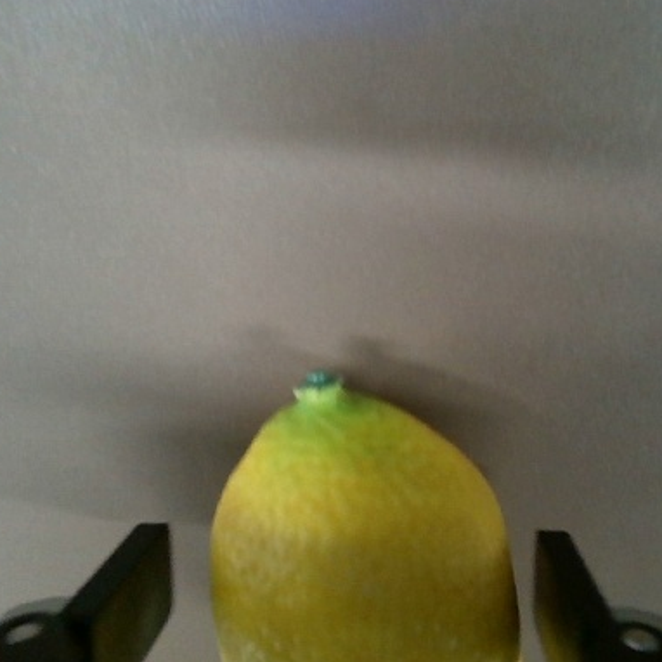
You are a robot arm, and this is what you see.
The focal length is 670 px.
lateral and vertical gripper move to the lemon near <356, 548> (cm; use signs: + is left and down) ... (0, -3)
